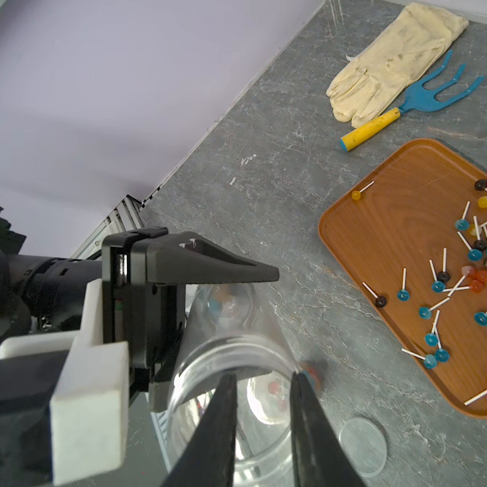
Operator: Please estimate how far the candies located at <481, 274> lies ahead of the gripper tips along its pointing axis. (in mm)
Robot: 218 millimeters more.
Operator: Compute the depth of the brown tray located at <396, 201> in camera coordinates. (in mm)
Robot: 417 millimeters from the camera.
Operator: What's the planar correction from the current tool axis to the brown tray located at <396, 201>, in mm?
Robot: Shift 204 millimeters to the right and 54 millimeters down.
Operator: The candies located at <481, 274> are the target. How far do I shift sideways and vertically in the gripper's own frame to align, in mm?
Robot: To line the gripper up with the candies located at <481, 274> in its own frame, it should move 267 millimeters to the right and 99 millimeters down.
